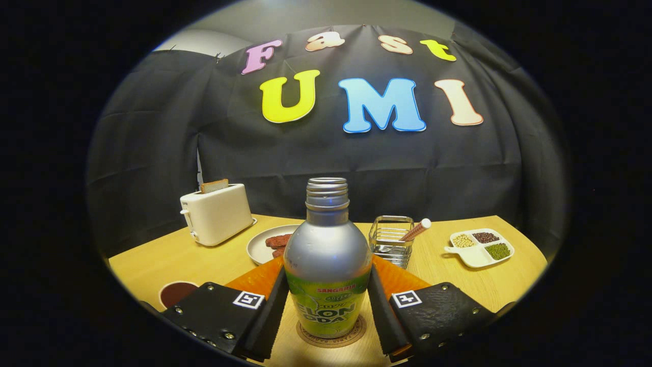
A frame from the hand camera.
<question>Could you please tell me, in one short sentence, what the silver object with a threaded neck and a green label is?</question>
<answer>It is a metal drink bottle without its cap.</answer>
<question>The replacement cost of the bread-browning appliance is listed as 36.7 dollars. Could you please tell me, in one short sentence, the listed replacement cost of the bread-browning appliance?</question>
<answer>The listed replacement cost is 36.7 dollars.</answer>
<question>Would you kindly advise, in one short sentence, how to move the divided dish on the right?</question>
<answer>Please keep it level while lifting it so that the contents of its sections do not spill or mix.</answer>
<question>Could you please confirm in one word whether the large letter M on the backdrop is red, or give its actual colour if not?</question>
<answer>Blue</answer>
<question>What's the length of the vector from the spot at (232, 287) to the white toaster at (216, 213)? A rough figure will do.</question>
<answer>39 cm</answer>
<question>Find the depth of the spot at (307, 166). A rough figure will do.</question>
<answer>62 cm</answer>
